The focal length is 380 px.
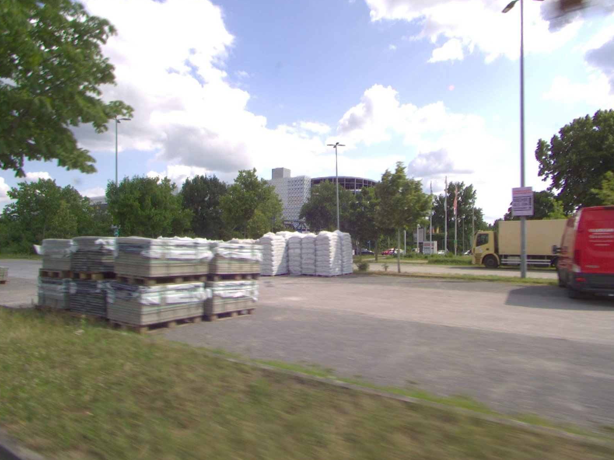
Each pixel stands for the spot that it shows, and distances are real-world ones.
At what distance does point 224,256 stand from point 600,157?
186 ft

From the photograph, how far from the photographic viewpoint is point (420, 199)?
18825 mm

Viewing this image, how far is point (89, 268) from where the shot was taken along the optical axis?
6.64 metres

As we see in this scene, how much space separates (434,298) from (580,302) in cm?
411

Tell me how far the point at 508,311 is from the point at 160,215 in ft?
95.5

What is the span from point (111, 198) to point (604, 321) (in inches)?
1286

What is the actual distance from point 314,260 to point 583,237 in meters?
11.3

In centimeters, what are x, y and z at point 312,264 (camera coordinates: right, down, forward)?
(26, 166, 1911)

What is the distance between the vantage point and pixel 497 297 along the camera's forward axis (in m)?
11.7

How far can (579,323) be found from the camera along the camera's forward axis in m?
7.89

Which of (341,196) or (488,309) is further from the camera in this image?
(341,196)

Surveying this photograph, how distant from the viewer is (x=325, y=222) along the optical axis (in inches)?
2650

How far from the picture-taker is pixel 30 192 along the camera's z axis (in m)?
52.0

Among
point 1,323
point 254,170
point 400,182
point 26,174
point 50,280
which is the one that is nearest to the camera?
point 1,323

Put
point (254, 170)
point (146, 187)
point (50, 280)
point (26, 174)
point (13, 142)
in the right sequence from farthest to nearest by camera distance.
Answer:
point (254, 170)
point (146, 187)
point (26, 174)
point (50, 280)
point (13, 142)

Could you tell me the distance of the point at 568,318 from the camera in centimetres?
848

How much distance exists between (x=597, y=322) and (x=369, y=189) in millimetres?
31985

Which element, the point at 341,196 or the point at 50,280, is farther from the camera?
the point at 341,196

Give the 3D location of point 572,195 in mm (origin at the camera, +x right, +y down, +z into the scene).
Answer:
(34738, -4374, 49482)

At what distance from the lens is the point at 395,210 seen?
1979 cm

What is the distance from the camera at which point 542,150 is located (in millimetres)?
51761

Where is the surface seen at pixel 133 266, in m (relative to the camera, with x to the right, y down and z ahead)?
(-2.72, 0.55, 6.05)
